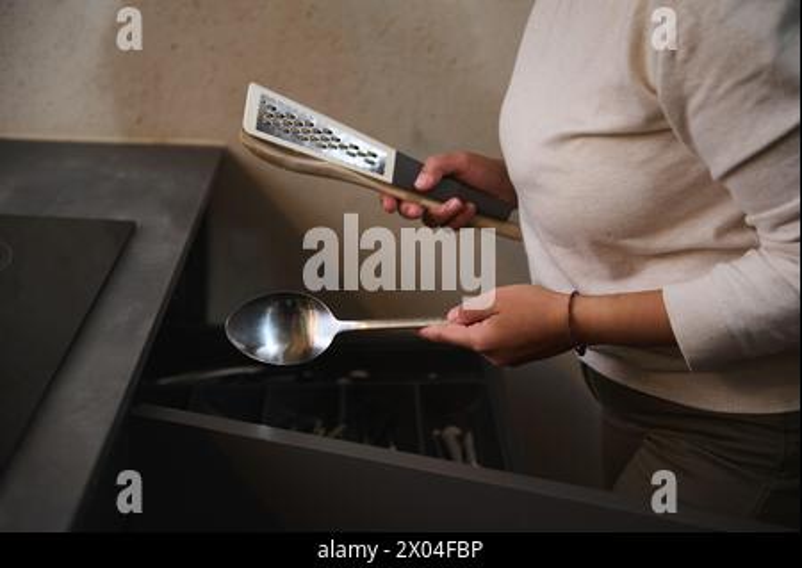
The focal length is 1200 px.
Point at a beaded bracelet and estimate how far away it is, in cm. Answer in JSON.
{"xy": [571, 326], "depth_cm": 97.6}
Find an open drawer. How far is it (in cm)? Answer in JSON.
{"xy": [348, 467], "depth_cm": 100.8}
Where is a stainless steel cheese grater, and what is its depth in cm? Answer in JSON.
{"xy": [350, 148], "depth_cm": 109.4}
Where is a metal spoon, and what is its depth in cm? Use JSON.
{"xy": [296, 328], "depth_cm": 110.5}
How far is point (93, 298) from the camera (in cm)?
110.5
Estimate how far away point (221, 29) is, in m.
1.220
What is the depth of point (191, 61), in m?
1.238
